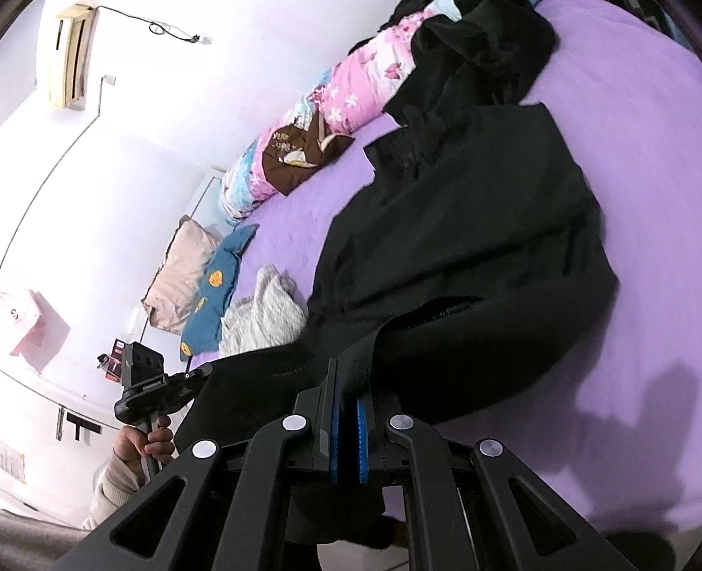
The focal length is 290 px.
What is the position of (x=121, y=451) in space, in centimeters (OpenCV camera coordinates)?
(-34.6, 24.4, 27.2)

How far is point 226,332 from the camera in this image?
0.839m

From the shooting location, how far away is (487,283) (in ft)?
1.033

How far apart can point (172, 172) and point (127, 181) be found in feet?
1.096

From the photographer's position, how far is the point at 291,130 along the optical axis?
108.0cm

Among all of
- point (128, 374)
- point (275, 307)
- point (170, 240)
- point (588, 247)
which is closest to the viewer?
point (588, 247)

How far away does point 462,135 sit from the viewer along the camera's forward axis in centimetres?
43.7

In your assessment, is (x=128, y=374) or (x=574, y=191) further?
(x=128, y=374)

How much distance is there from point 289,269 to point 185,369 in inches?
39.23

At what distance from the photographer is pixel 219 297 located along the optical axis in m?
1.196

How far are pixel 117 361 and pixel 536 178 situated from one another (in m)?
1.729

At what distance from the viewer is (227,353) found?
0.794m

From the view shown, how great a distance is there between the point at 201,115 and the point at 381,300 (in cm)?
168.9

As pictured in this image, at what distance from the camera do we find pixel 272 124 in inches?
51.14

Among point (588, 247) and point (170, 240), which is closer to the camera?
point (588, 247)

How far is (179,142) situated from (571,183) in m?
2.123

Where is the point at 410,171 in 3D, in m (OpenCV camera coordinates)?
(0.121, -0.231, 0.542)

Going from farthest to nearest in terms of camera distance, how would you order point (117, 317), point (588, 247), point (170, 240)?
point (170, 240), point (117, 317), point (588, 247)

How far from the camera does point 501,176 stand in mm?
356

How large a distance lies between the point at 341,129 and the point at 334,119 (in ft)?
0.159

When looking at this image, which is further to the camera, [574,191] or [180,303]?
[180,303]

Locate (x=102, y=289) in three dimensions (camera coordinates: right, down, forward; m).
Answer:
(-1.398, 0.001, 1.170)

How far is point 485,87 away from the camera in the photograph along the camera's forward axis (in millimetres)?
441
